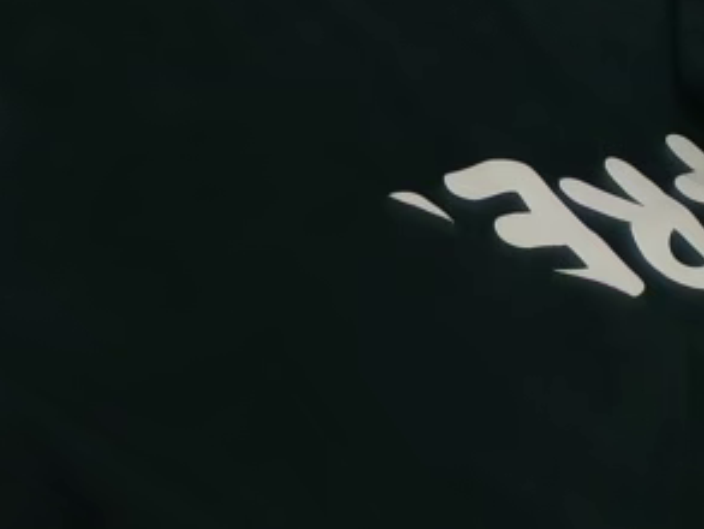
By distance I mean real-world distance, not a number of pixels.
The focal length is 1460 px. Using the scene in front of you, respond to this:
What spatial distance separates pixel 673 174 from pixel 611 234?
4.9cm

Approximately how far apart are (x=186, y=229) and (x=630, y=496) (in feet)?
0.365

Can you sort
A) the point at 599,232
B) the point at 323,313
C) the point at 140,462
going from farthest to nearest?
the point at 599,232 > the point at 323,313 > the point at 140,462

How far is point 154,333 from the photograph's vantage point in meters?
0.290

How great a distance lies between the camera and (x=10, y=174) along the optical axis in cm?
31.2

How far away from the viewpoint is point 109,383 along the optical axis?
0.274 m

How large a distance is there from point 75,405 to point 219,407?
0.092 feet

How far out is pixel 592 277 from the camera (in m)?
0.366

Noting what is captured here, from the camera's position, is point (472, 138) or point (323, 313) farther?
point (472, 138)

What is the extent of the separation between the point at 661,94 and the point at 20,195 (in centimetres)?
22.8

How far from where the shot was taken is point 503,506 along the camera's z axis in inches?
11.34

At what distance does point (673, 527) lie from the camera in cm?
30.3

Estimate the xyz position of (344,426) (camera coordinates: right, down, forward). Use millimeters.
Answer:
(-1, 32, 289)

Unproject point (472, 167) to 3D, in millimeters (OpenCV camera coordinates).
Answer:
(32, -26, 385)

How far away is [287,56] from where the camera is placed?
0.392 m

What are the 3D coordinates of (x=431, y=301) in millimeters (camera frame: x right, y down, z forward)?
(18, 8, 333)

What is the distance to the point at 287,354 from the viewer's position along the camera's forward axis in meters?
0.300

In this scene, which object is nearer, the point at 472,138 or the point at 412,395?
the point at 412,395

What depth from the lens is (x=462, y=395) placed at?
31.0 cm

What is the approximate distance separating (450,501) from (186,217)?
0.291 feet

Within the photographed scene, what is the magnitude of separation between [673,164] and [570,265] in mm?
80

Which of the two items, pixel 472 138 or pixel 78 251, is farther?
pixel 472 138

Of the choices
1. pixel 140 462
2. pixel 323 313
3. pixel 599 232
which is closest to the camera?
pixel 140 462
